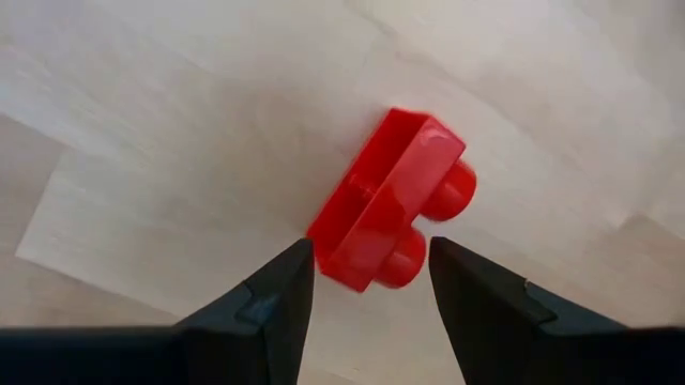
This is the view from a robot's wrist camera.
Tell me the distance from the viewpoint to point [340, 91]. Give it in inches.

5.4 inches

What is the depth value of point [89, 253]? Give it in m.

0.136 meters

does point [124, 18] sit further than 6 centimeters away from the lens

yes

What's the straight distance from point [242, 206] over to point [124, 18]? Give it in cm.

7.9 centimeters

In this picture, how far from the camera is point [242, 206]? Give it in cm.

14.0 centimeters

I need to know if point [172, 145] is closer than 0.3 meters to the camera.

yes

